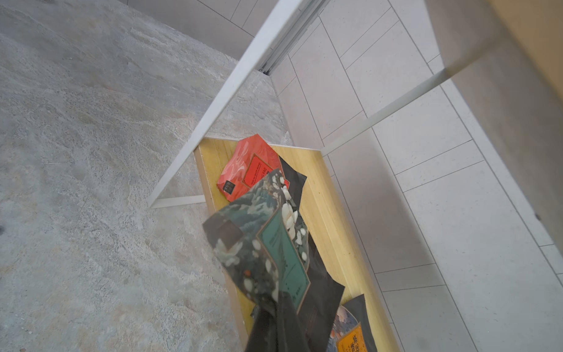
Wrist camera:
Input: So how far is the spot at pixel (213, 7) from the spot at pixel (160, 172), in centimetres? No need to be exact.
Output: 44 cm or so.
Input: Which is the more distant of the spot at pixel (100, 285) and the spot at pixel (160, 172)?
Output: the spot at pixel (160, 172)
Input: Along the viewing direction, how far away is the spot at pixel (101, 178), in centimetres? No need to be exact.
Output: Roughly 26 cm from the viewpoint.
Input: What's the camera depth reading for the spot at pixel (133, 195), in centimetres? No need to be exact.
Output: The depth is 27 cm.
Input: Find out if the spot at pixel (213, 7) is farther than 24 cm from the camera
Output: Yes.
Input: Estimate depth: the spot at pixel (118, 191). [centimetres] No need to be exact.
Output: That's 26 cm.
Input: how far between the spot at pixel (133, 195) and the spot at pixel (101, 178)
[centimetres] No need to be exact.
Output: Estimated: 4 cm.
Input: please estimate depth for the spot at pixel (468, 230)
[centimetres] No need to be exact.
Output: Roughly 37 cm from the viewpoint.
